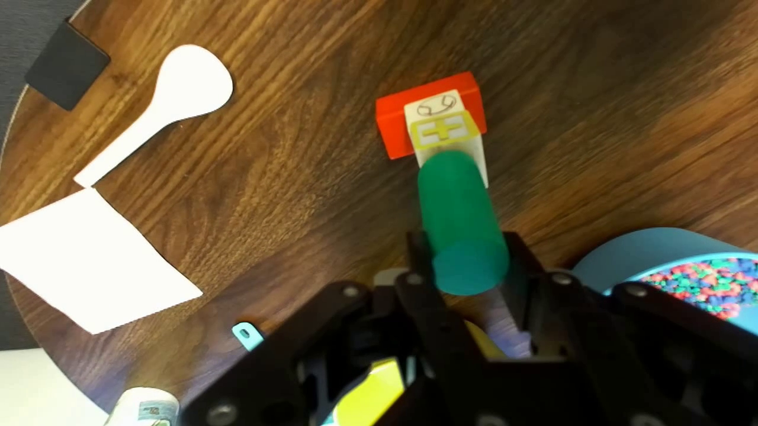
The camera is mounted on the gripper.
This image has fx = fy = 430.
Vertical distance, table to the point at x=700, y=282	40 millimetres
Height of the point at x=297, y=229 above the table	0 millimetres
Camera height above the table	258 millimetres
